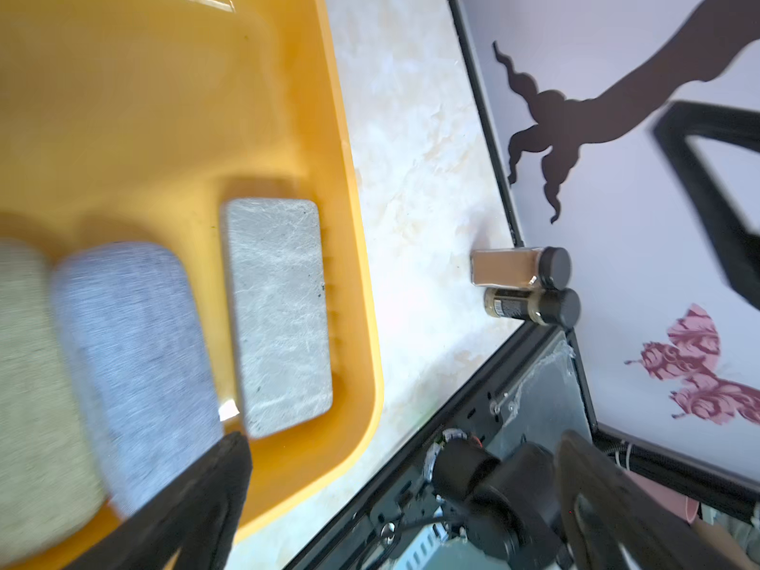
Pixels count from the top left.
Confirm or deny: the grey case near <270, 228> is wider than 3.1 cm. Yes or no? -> Yes
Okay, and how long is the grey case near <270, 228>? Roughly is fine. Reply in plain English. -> Maybe 17 cm.
